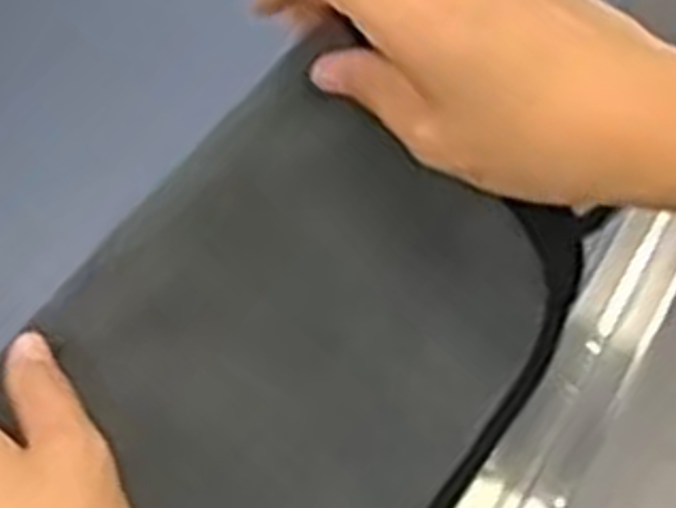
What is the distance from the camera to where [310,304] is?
49.8 cm

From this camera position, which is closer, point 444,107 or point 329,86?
point 444,107

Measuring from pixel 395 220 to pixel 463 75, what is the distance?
96 millimetres

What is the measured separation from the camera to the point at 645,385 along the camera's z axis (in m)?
1.416

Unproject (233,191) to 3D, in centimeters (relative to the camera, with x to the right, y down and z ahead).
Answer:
(-3.3, -2.0, 48.3)

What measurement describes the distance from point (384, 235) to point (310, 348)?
0.046 m

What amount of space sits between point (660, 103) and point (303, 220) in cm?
13.7

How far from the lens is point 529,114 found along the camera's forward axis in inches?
16.54

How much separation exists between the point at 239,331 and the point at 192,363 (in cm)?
1.8

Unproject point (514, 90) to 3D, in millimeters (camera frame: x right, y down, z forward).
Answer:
(50, -46, 419)

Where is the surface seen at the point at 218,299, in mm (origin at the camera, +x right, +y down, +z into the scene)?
(-39, 15, 487)

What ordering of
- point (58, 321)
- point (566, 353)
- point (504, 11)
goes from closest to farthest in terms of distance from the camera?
point (504, 11), point (58, 321), point (566, 353)

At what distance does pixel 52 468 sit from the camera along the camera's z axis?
40.6 cm

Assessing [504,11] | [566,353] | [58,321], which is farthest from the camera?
[566,353]

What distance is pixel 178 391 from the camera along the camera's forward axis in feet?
1.592

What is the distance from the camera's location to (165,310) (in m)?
0.483

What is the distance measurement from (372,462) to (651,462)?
97.9 cm

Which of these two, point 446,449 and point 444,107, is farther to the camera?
point 446,449

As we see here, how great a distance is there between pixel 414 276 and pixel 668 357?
946 mm

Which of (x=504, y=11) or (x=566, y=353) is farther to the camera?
(x=566, y=353)

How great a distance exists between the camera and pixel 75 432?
1.378 feet

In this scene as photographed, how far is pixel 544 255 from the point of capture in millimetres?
536

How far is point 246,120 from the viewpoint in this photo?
482 mm
